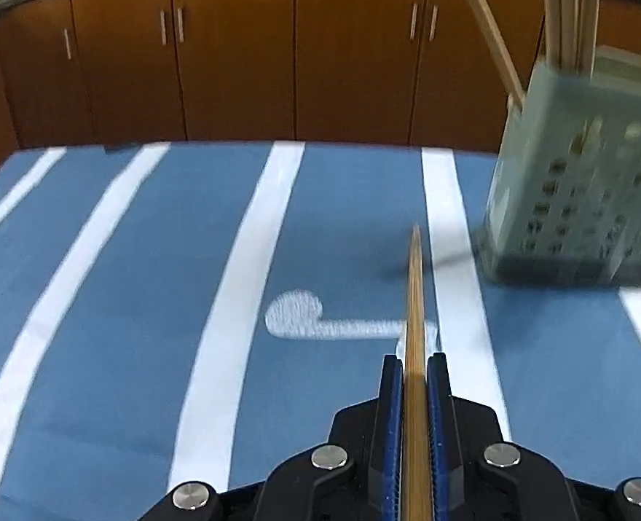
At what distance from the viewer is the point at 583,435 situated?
18.5cm

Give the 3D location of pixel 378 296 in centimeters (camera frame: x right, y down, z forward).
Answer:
(3.4, 2.1, 26.4)

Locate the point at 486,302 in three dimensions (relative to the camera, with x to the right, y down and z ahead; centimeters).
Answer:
(9.9, 2.6, 25.6)

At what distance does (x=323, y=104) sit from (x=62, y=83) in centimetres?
94.8

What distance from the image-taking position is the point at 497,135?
140.9cm

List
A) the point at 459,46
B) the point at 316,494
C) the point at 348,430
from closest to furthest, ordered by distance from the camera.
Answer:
the point at 316,494
the point at 348,430
the point at 459,46

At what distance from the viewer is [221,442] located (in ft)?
0.649

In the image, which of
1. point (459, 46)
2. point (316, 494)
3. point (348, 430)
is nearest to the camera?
point (316, 494)

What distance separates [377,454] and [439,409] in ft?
0.068

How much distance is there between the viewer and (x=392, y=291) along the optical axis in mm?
267

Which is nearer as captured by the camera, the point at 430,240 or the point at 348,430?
the point at 348,430

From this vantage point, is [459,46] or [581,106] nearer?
[581,106]

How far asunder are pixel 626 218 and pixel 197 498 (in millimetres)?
264

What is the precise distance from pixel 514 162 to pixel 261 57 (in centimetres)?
122.5

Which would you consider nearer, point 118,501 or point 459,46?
point 118,501

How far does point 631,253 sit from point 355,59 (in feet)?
3.927

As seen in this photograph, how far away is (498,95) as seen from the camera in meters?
1.304

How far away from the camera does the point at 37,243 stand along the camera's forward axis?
0.308 m

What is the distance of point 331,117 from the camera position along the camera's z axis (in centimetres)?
140.9

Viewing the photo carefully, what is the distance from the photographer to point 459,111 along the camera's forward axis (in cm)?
136.1

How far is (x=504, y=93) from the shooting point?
1.299m

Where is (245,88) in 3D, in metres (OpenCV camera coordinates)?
(-0.254, -0.536, 1.345)

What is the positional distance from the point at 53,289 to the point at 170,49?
4.015ft
